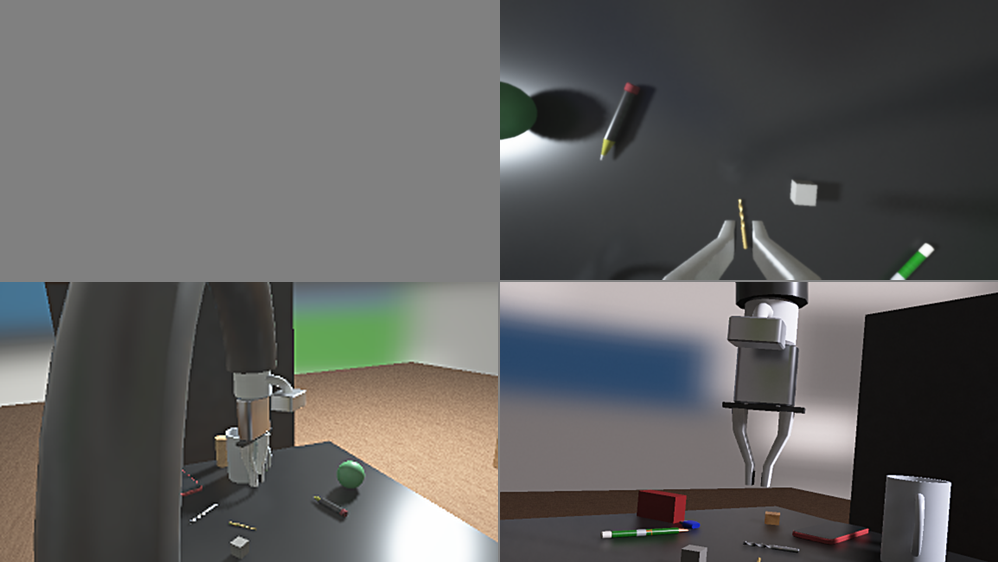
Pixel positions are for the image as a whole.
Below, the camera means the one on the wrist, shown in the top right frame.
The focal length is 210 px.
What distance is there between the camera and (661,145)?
8.91 inches

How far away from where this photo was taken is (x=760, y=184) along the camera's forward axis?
0.229m

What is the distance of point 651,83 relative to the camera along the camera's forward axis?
0.225m

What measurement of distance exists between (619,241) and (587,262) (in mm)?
43

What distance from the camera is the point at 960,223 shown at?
0.233 metres

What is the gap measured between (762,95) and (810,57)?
67mm

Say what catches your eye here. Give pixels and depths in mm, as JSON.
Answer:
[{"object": "marker", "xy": [619, 118], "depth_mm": 213}, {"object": "cube", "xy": [803, 192], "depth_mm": 209}]

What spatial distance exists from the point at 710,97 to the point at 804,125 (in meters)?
0.108

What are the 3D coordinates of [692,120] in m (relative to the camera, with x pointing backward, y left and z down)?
(-0.226, 0.063, -0.022)

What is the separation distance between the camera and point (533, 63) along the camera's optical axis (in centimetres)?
22.3

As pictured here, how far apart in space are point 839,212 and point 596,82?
11.91 inches

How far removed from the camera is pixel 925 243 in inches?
9.18

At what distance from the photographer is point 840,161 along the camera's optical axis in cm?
23.0

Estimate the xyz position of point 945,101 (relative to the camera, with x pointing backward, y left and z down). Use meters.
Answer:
(-0.231, -0.219, -0.043)

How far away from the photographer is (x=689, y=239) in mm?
229
